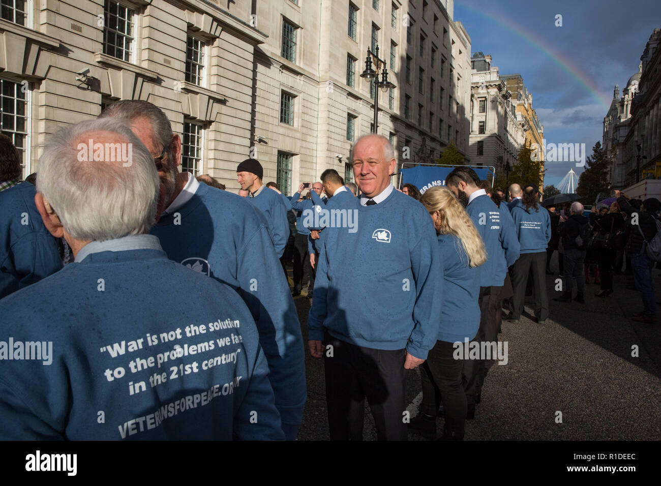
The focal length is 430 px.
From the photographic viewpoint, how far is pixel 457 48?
49.2 meters

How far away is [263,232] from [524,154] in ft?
157

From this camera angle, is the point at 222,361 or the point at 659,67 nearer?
the point at 222,361

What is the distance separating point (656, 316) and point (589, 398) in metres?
4.73

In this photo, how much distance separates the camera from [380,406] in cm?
267

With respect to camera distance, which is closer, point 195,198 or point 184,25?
point 195,198

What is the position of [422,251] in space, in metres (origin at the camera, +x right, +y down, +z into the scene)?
(0.58, 0.06, 2.73)

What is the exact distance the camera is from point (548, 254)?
13297mm

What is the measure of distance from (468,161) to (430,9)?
21943mm

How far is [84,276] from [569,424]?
4307 mm

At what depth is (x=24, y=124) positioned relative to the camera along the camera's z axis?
11.2 metres

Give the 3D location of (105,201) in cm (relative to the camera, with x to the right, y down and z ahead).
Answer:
(-56, -10, 107)

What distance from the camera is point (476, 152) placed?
73.2 m

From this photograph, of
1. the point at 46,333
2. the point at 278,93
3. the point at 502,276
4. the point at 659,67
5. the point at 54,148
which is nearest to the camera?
the point at 46,333

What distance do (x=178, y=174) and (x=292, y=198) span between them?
9.95 m

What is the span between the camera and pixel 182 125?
15562 millimetres

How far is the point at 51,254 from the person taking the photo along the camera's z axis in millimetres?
2639

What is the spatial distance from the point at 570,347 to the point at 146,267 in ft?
22.1

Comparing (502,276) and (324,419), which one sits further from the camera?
(502,276)

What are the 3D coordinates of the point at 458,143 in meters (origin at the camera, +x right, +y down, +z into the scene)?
(15.37, -11.96, 51.72)

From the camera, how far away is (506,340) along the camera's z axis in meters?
6.67

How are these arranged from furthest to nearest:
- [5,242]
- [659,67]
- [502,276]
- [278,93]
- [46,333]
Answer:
1. [659,67]
2. [278,93]
3. [502,276]
4. [5,242]
5. [46,333]

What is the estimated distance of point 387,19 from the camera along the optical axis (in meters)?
30.8
